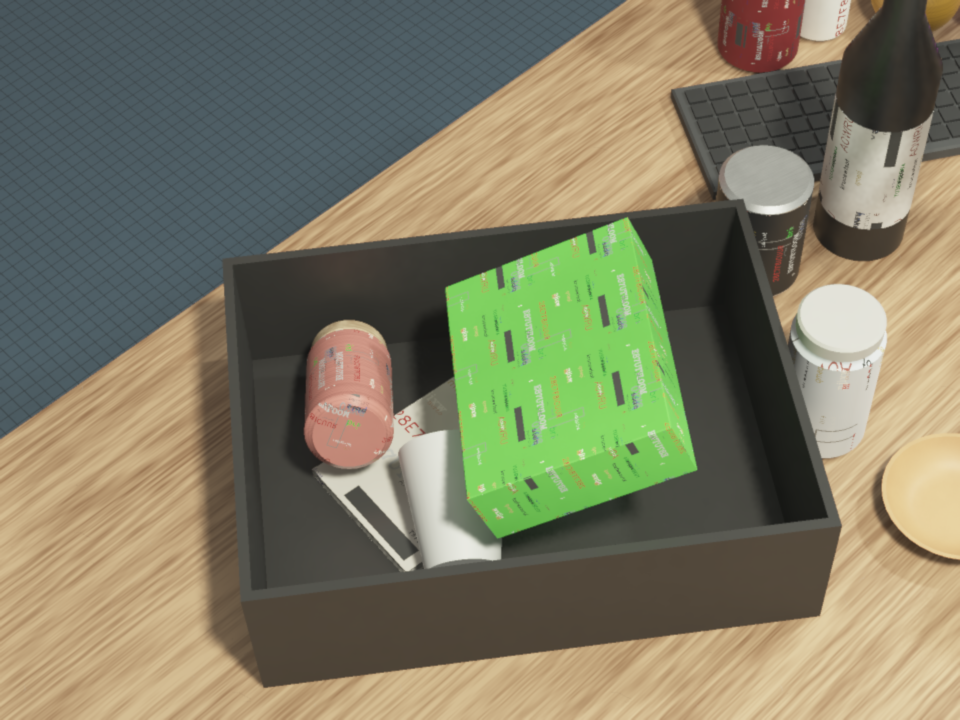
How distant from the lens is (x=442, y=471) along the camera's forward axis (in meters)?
1.270

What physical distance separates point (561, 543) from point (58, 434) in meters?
0.406

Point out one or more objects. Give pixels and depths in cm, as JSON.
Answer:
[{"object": "can", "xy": [772, 205], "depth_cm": 137.5}]

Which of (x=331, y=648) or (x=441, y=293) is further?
(x=441, y=293)

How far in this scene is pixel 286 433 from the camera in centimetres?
138.7

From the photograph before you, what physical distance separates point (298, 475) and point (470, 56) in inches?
63.67

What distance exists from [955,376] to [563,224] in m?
0.337

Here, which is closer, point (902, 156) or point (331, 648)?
point (331, 648)

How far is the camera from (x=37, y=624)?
50.86 inches

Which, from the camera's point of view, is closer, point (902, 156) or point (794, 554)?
point (794, 554)

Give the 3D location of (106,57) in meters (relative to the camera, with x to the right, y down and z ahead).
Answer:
(-0.606, -0.491, 2.891)

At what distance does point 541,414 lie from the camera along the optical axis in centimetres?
120.7

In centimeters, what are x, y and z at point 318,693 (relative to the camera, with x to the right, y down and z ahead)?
(-11.3, 23.4, 125.1)

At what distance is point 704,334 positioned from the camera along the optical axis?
1.436m

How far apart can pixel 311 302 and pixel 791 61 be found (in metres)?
0.529

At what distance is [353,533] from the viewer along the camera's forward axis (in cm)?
132.9

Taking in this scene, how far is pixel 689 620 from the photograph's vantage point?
1258mm

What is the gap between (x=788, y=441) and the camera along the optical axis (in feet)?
4.196
